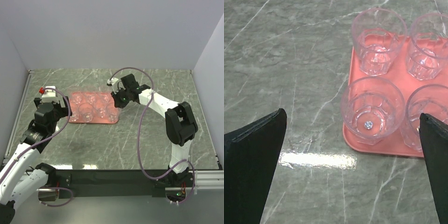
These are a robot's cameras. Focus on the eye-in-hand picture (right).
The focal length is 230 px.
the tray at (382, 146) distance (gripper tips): 0.23 m.
